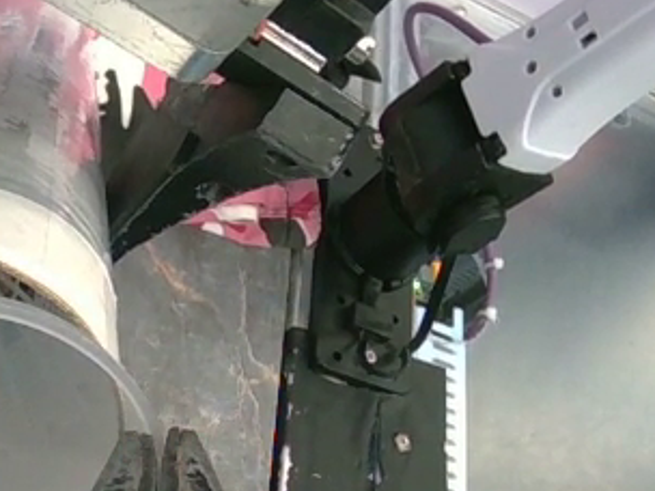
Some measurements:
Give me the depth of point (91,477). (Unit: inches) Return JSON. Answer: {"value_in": 5.7}
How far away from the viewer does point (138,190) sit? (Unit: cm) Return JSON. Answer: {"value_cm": 24.8}
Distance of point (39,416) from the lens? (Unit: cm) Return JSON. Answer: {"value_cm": 14.4}
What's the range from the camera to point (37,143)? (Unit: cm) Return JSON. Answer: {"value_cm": 19.4}
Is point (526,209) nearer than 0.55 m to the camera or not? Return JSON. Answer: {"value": false}
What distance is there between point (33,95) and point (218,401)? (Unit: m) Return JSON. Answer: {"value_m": 0.314}
